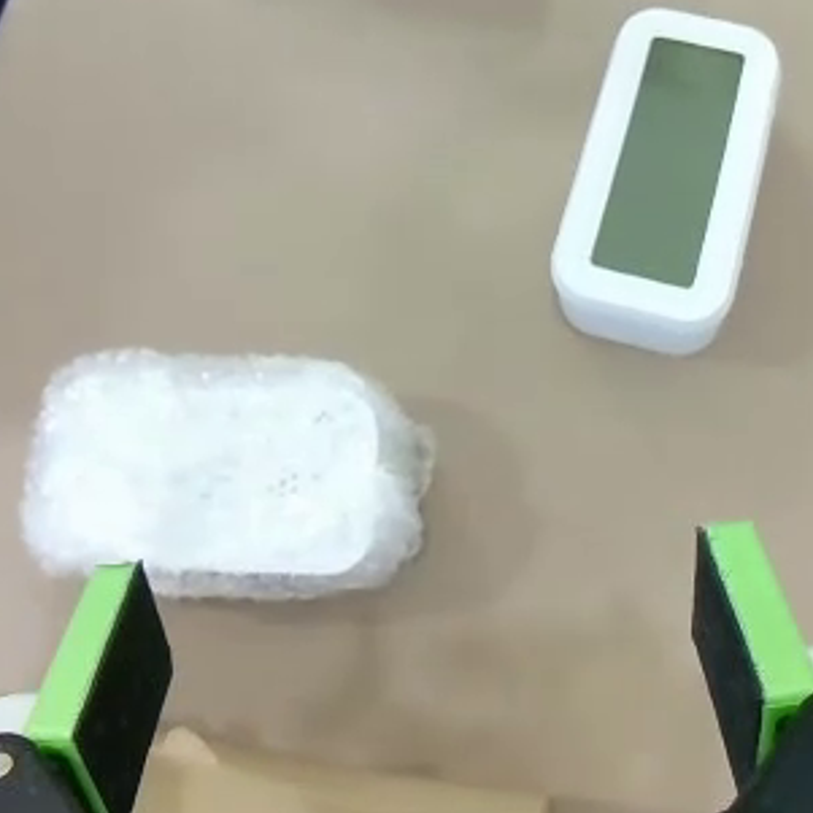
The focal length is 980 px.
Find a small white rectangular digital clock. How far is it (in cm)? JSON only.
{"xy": [668, 171], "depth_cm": 37.5}
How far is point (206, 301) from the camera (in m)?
0.447
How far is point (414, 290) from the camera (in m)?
0.429
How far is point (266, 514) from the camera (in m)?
0.350
